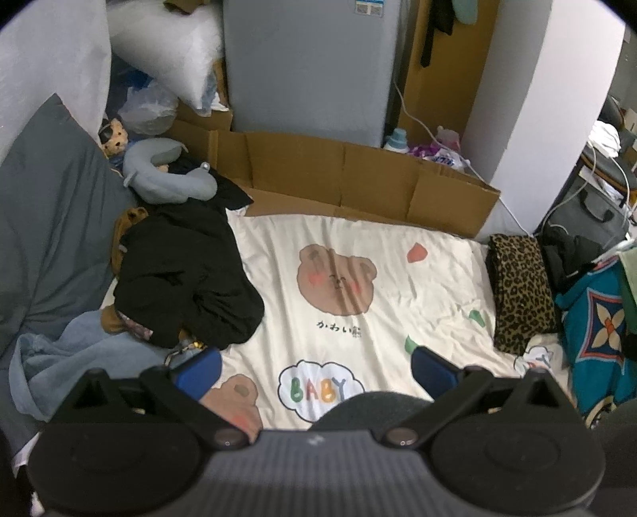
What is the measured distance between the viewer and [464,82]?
50.8cm

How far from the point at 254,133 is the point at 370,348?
45.3cm

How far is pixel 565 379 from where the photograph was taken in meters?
0.380

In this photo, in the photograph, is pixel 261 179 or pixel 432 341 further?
pixel 261 179

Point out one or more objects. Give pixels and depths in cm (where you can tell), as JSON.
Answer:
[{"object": "grey neck pillow", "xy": [167, 175], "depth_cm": 48.7}, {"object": "folded leopard-print garment", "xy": [520, 294], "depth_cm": 44.5}, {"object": "cream bear-print sheet", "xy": [398, 286], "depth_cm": 50.5}, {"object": "grey appliance", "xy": [307, 68], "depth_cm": 40.9}, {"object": "teal patterned cloth", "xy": [597, 334]}]

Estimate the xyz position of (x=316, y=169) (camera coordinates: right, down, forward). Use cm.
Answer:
(-1.0, -21.5, 57.1)

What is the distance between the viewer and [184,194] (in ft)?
1.676

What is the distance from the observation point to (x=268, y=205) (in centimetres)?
62.7

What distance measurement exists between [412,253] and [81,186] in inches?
24.01

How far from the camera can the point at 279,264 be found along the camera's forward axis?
20.71 inches

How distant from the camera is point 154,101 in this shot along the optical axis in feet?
1.513

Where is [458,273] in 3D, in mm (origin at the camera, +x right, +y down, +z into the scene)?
(259, -3, 520)

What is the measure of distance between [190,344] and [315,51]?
51.2 cm

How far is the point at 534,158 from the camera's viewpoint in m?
0.408

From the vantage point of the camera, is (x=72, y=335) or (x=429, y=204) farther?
(x=429, y=204)

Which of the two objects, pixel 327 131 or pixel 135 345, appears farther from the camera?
pixel 327 131

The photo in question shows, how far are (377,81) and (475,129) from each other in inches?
9.87

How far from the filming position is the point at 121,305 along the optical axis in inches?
14.49
